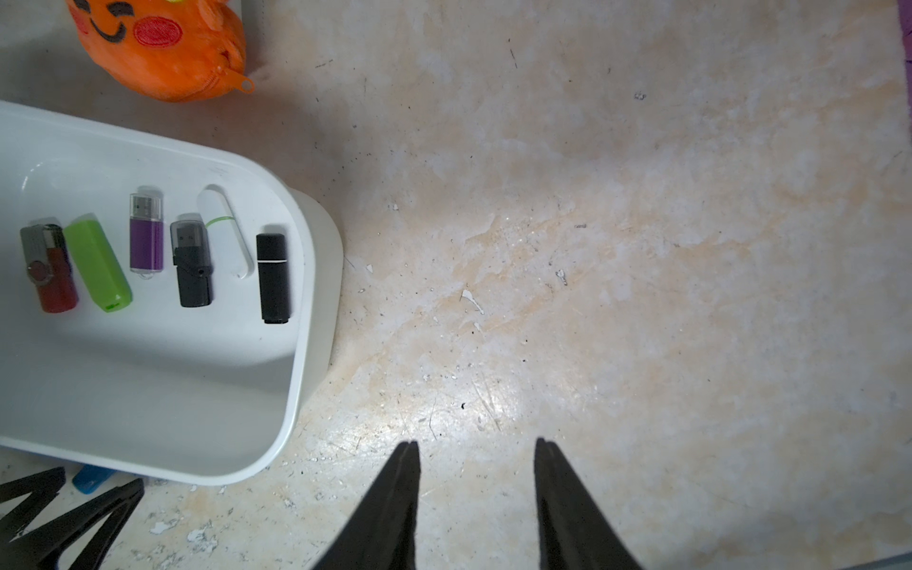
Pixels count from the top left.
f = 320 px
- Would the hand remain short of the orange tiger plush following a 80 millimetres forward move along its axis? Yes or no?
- Yes.
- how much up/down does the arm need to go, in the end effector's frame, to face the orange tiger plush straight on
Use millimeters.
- Should be 116 millimetres up.
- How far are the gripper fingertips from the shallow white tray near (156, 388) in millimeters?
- Something like 242 millimetres.
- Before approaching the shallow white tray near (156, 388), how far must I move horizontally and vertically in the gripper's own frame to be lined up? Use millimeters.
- Shift 209 millimetres left and 70 millimetres down.
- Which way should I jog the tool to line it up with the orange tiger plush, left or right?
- I'd say left.
